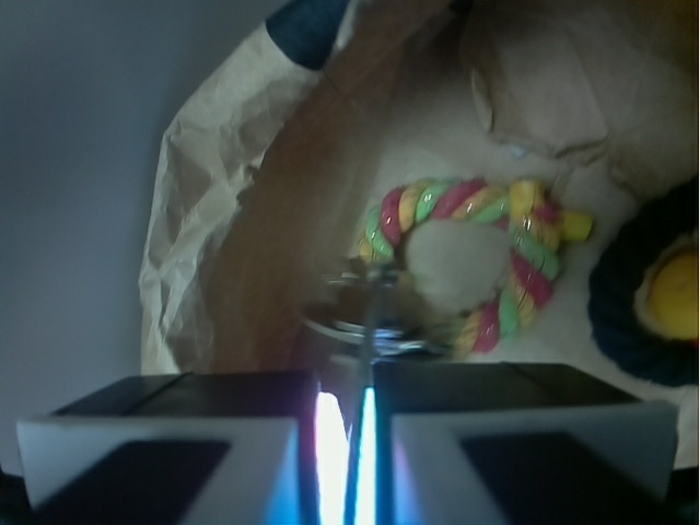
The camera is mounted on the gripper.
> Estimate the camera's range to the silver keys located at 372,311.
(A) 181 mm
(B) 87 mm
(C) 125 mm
A
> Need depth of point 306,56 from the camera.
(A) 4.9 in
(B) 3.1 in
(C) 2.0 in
B
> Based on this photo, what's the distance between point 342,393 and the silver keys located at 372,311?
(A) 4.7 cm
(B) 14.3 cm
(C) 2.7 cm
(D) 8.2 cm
A
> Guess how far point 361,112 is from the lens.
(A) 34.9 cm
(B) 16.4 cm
B
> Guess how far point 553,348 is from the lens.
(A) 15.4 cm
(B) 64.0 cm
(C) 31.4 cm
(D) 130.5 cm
A
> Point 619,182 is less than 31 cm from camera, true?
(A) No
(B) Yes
B
